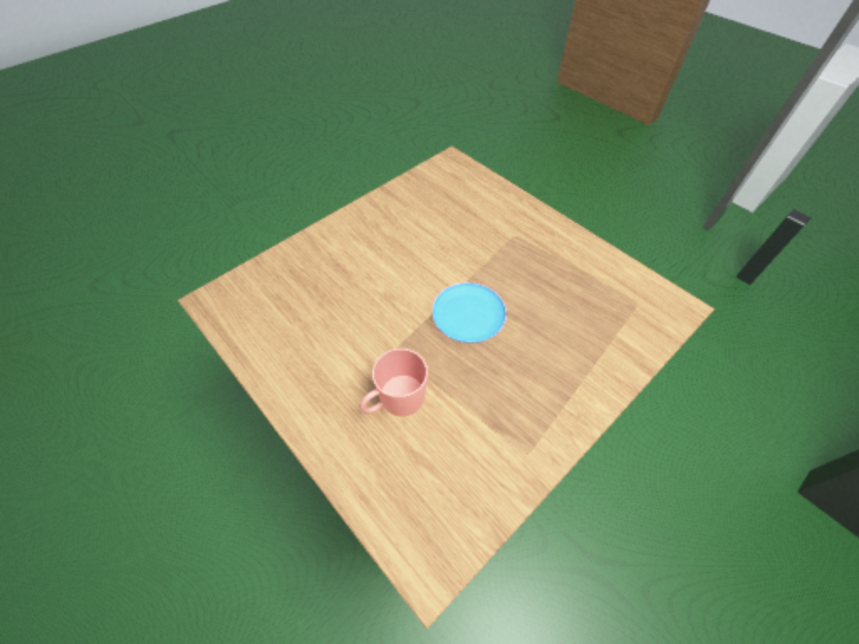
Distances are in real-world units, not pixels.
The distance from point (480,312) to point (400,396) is 30.3 centimetres.
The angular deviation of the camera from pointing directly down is 35 degrees.
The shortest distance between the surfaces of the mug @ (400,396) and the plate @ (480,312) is 11.0 centimetres.
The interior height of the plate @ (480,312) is 1.5 centimetres.
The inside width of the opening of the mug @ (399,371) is 9.1 centimetres.
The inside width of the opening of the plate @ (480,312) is 15.3 centimetres.
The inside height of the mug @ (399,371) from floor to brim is 8.8 centimetres.
